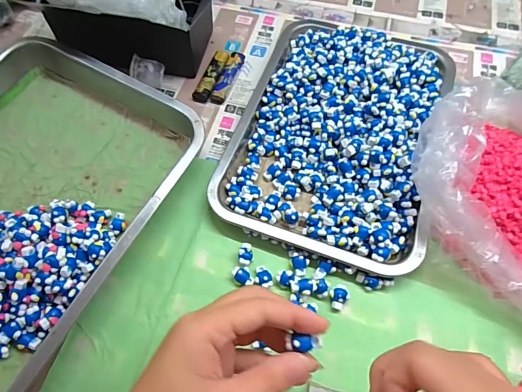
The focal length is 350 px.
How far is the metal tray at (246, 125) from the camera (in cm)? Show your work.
Opposite edges: (420, 42), (344, 264)
Actual span ≈ 25.7 cm
Span in pixels = √((420 − 344)² + (264 − 42)²) = 235 px
Distance = focal length × actual span ÷ span in pixels = 350 × 25.7 ÷ 235 = 38.3 cm
